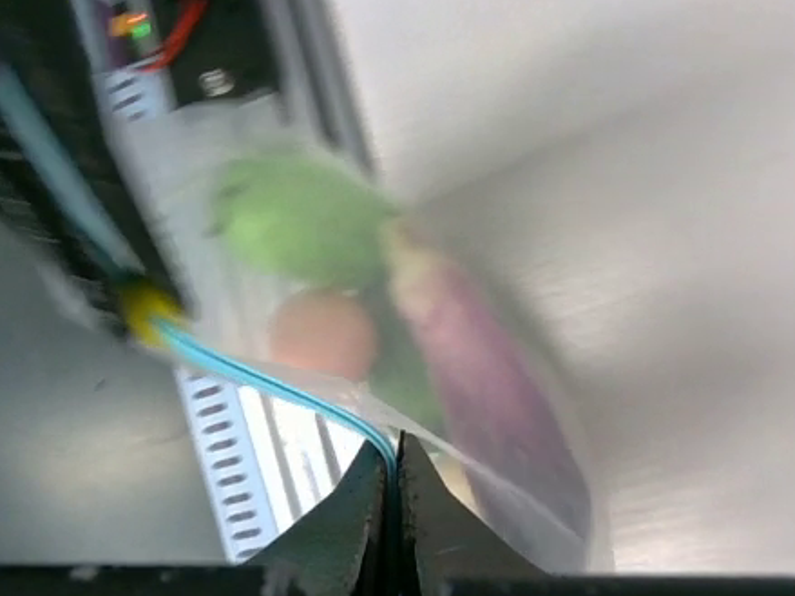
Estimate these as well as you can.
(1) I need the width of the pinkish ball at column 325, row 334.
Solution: 1.8 inches
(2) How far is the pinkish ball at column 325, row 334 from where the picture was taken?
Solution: 16.0 inches
